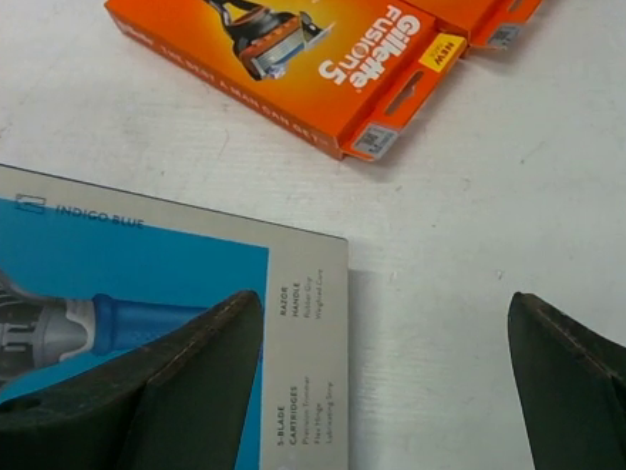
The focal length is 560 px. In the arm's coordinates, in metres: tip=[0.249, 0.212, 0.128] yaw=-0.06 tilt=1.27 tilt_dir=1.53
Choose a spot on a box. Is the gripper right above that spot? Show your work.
Box: at (36, 235)
Going straight down, the gripper lands at: (394, 371)
Offset right in the picture ~ -0.114 m
Offset up in the picture ~ 0.027 m
Picture right, in the arm's axes = (cos(yaw), sin(yaw)) = (cos(-0.06), sin(-0.06)) = (0.998, -0.060)
Picture up, in the arm's axes = (-sin(yaw), cos(yaw)) = (0.060, 0.998)
Move = offset right * picture right + offset up * picture up = -0.114 * (0.998, -0.060) + 0.027 * (0.060, 0.998) = (-0.112, 0.034) m
Goal = tip + move = (0.249, 0.212) + (-0.112, 0.034) = (0.137, 0.246) m
Length of the move = sqrt((-0.112)**2 + 0.034**2) = 0.117 m
Lined up (within 0.02 m)? 0.117 >= 0.02, so no
